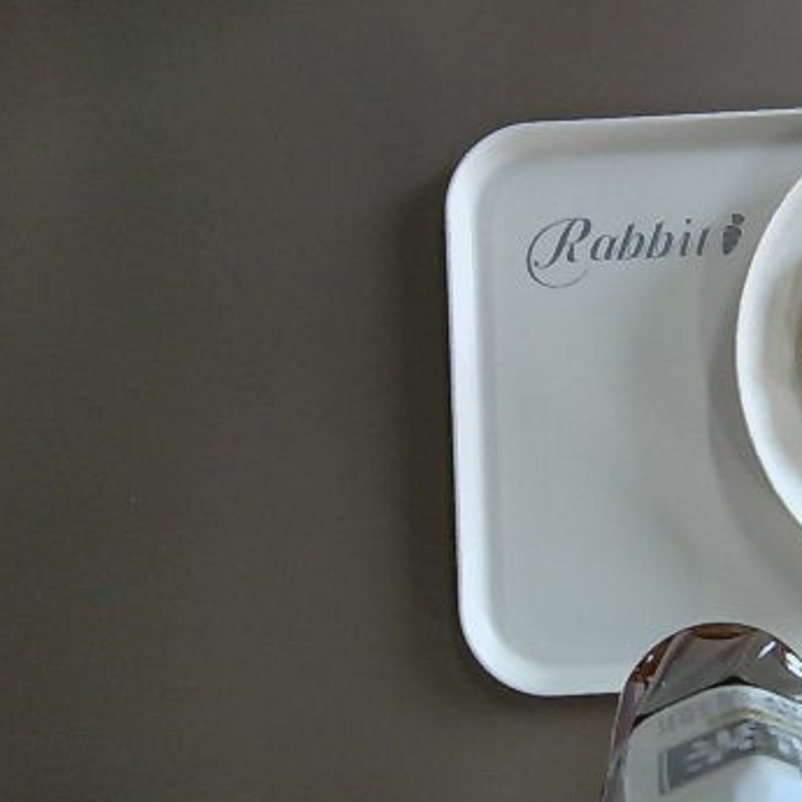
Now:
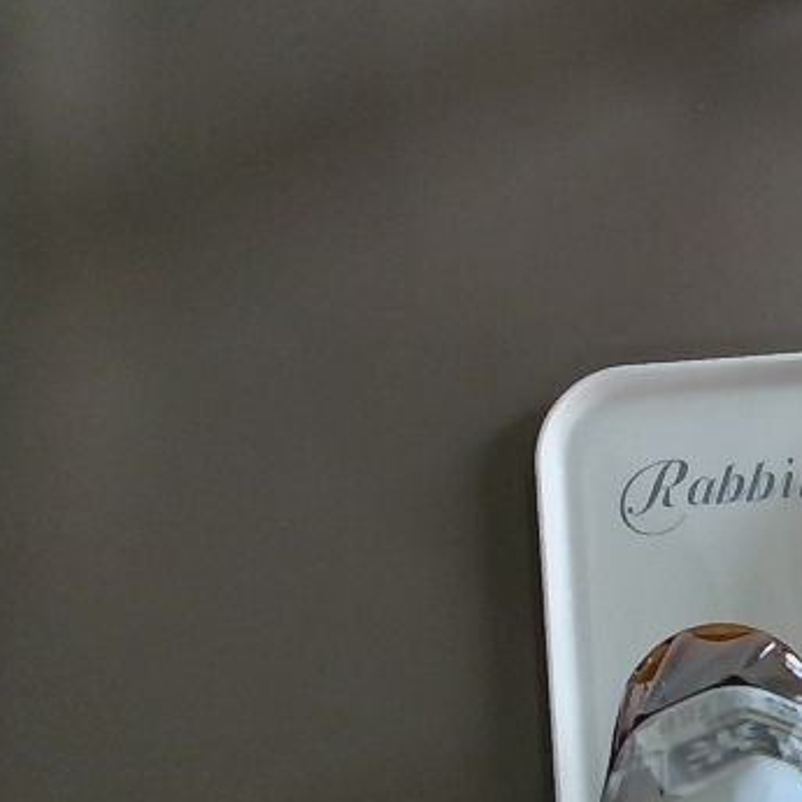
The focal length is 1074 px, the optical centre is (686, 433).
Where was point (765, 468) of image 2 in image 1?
[665, 227]
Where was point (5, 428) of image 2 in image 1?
out of view
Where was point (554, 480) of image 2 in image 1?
[463, 232]
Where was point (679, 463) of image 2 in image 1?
[584, 221]
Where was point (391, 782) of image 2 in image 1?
[305, 511]
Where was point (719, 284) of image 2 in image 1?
[626, 55]
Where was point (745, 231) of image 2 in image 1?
[652, 4]
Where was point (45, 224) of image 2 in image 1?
out of view
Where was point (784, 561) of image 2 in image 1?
[679, 315]
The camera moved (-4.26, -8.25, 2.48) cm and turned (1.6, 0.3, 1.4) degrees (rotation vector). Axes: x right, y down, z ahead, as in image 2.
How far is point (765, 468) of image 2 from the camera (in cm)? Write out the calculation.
Same point in image 1: (665, 227)
Lens distortion: small
Without the rotation = (665, 227) rotated by (-1.6, -0.3, -1.4) degrees = (655, 259)
Disparity in y = 259 - 468 = -209 px
Pixels from centre = 259 - 433 = -174 px
Depth = (focal length * move down - pixels from centre * move ahead) / disparity = (1074 * (-8.25) - (-174) * 2.48) / (-209) = (-8860.5 - (-431.52)) / (-209) = -8428.98 / (-209) = 40.3 cm
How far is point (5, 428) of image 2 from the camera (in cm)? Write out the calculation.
Same point in image 1: out of view, so can't triangulate
Depth by eye: about 40.9 cm
